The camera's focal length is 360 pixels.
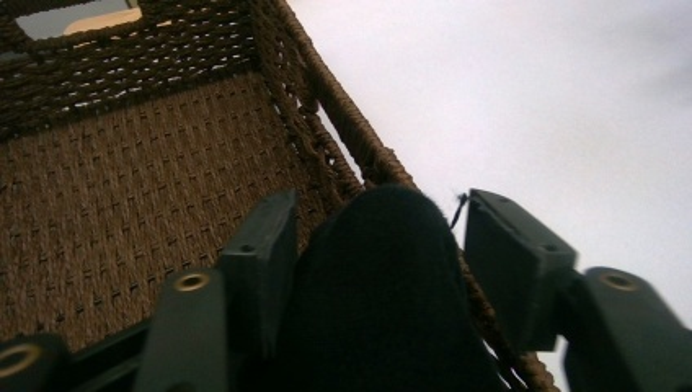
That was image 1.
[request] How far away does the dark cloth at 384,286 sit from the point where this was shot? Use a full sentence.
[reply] From the look of it, the dark cloth at 384,286 is 76 millimeters from the camera.
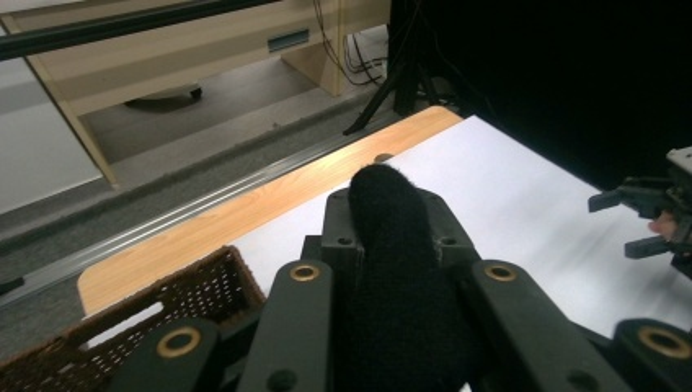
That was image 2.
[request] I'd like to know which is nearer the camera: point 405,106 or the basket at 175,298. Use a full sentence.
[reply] For point 405,106 versus the basket at 175,298, closer to the camera is the basket at 175,298.
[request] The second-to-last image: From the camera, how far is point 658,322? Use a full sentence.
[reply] In camera coordinates, point 658,322 has a depth of 58 millimeters.
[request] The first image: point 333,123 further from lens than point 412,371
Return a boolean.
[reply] True
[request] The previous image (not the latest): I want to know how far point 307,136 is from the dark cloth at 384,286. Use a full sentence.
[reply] A string stretched from point 307,136 to the dark cloth at 384,286 would measure 194 millimeters.
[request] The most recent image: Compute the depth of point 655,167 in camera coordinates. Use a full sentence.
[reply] The camera is separated from point 655,167 by 926 millimeters.
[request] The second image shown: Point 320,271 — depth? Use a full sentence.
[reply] Point 320,271 has a depth from the camera of 74 millimeters.
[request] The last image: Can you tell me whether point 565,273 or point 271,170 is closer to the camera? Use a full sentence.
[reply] Measured from the camera, the closer of point 565,273 and point 271,170 is point 565,273.
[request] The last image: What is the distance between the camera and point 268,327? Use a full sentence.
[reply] Measured from the camera, point 268,327 is 58 millimeters away.
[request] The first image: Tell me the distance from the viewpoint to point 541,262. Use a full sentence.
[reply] Along the camera's viewing axis, point 541,262 is 71 millimeters out.
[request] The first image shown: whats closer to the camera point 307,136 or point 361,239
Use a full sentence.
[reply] Between point 307,136 and point 361,239, the one that comes first in depth is point 361,239.
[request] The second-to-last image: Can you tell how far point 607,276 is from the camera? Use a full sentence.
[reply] Point 607,276 has a depth from the camera of 68 millimeters.
